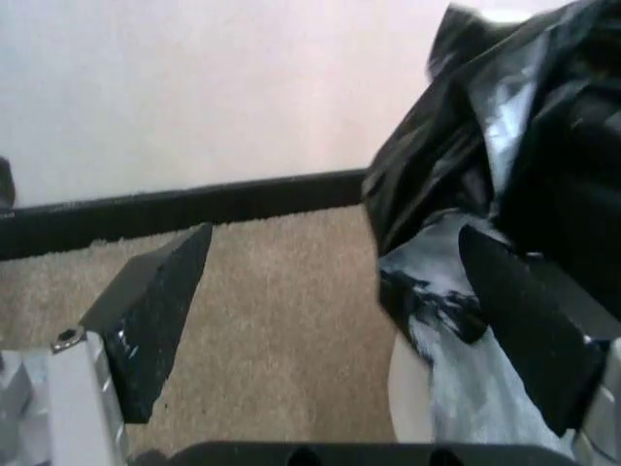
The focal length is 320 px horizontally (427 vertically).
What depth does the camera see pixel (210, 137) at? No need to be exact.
42 centimeters.
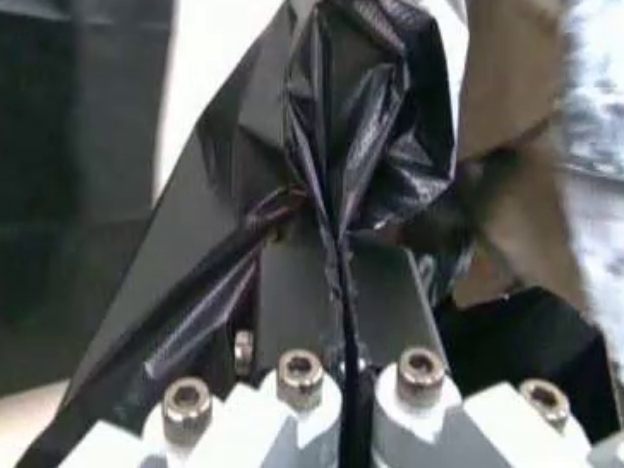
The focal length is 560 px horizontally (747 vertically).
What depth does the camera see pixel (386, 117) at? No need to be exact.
12 centimeters.
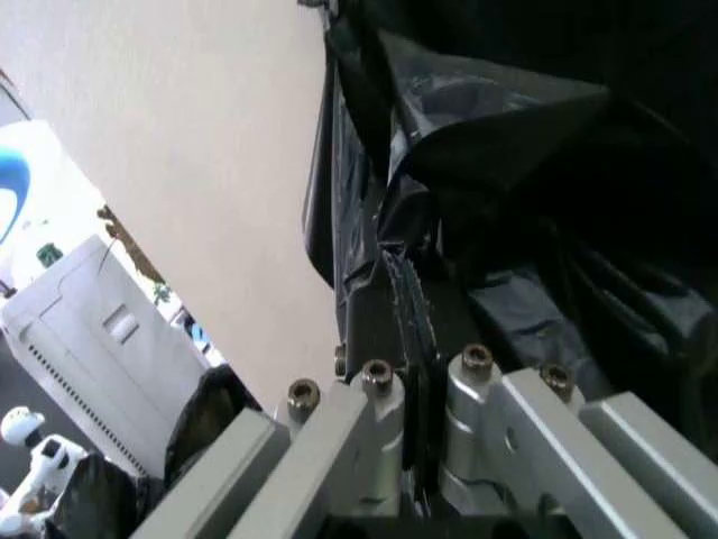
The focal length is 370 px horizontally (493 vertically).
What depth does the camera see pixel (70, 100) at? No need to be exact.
50 centimeters.
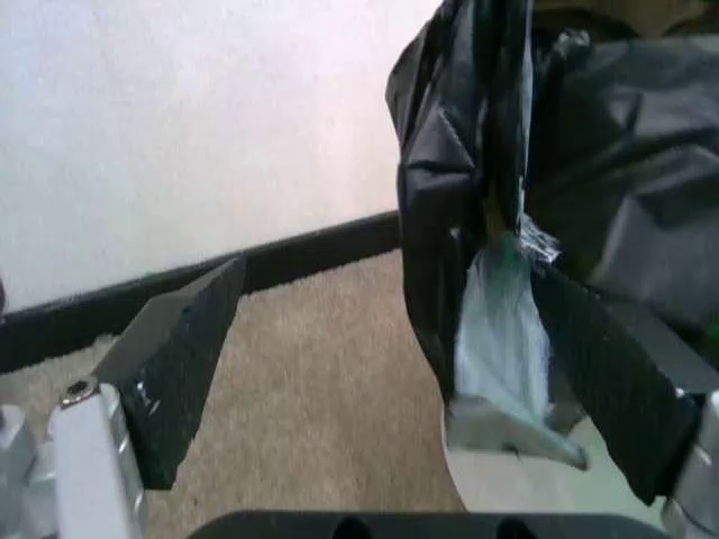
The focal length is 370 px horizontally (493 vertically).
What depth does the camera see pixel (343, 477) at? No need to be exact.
34 centimeters.
